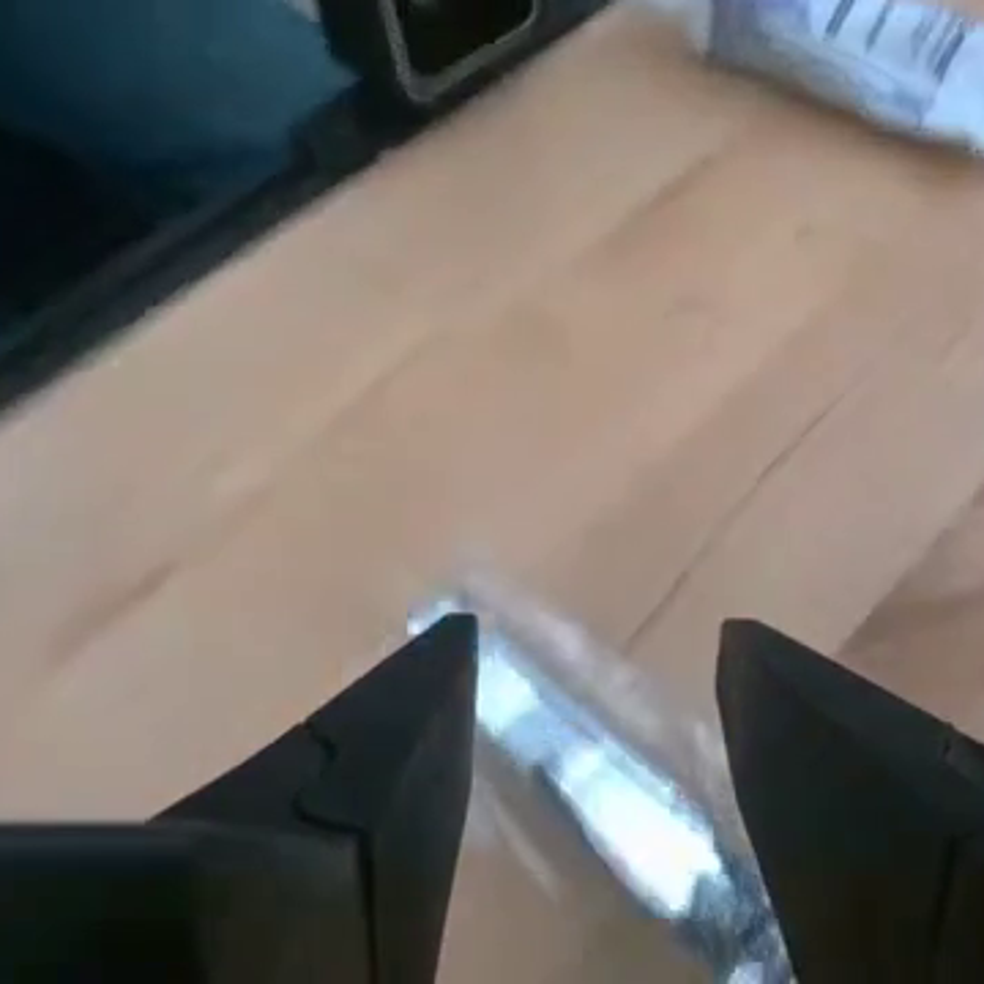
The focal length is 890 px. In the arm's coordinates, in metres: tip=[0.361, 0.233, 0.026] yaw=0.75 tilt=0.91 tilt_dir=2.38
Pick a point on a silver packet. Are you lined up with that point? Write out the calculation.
Silver packet: pixel (605, 766)
Spot straight below the gripper: (618, 735)
Error right in the picture ≈ -0.002 m
Error up in the picture ≈ -0.005 m
Picture right, in the arm's axes = (cos(yaw), sin(yaw)) = (cos(0.75), sin(0.75)) = (0.732, 0.682)
Picture up, in the arm's axes = (-sin(yaw), cos(yaw)) = (-0.682, 0.732)
Move = error right × picture right + error up × picture up = -0.002 × (0.732, 0.682) + (-0.005) × (-0.682, 0.732) = (0.002, -0.005) m
New position = tip + move = (0.361, 0.233) + (0.002, -0.005) = (0.363, 0.228) m
Length of the move = √(0.002² + (-0.005)²) = 0.005 m
Lined up (within 0.02 m)? 0.005 < 0.02, so yes
